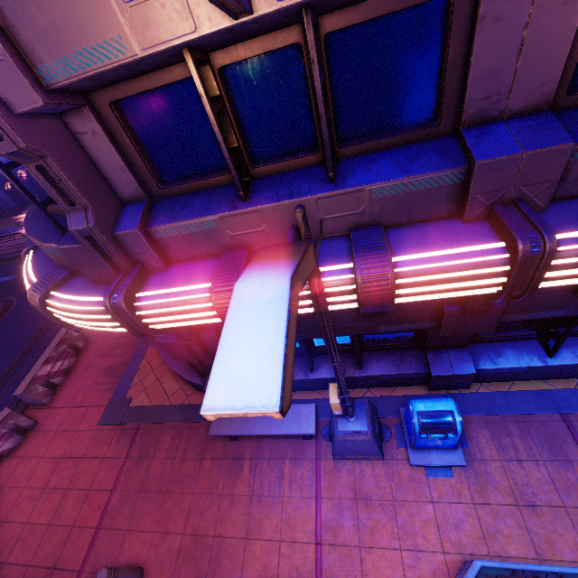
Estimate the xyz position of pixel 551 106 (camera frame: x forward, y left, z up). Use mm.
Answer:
(3166, -2874, 2003)

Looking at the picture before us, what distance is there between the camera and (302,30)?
279cm

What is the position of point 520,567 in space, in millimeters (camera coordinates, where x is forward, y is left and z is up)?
(4062, -3256, -3917)

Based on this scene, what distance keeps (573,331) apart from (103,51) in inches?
348

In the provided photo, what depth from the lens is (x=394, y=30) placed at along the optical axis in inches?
116

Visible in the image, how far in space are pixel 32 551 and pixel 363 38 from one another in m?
11.3

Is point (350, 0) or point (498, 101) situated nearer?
point (350, 0)

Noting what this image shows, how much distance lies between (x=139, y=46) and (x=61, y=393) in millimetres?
10837

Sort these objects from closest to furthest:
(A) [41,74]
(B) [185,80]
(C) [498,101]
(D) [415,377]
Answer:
(A) [41,74], (C) [498,101], (B) [185,80], (D) [415,377]

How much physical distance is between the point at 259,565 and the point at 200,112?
7.60m

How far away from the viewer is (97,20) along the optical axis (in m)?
2.49

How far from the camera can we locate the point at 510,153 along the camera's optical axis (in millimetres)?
2945

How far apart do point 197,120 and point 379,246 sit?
2.78m

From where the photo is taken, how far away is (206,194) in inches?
160

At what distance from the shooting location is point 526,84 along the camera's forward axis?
2.95 metres

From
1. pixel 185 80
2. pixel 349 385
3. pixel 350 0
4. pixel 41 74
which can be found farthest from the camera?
pixel 349 385

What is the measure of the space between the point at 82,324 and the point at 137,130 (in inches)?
123

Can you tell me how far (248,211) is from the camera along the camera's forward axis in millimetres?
3756

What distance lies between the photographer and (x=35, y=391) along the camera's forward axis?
9117mm

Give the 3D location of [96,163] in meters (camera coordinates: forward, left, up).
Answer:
(3.85, 2.57, 1.67)

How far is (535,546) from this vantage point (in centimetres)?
472

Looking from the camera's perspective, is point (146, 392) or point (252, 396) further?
point (146, 392)

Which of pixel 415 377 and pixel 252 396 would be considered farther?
pixel 415 377
